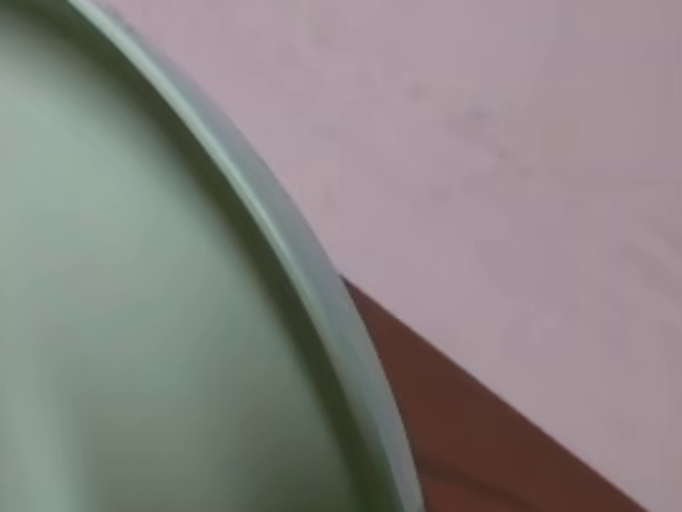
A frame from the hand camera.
Which sits closer to the camera, the spot at pixel <314, 119> or the spot at pixel <600, 169>, in this frame?
[A] the spot at pixel <600, 169>
[B] the spot at pixel <314, 119>

A

Please determine how far apart the spot at pixel <653, 390> and the spot at pixel <314, 119> are.
[A] 0.179 m
[B] 0.386 m
[C] 0.122 m
[D] 0.263 m

D

The spot at pixel <500, 483> — depth?
[A] 0.488 m
[B] 0.313 m
[C] 0.760 m

A

How far does the camera sit from the spot at pixel <317, 56>?
[A] 1.048 m
[B] 0.484 m

B

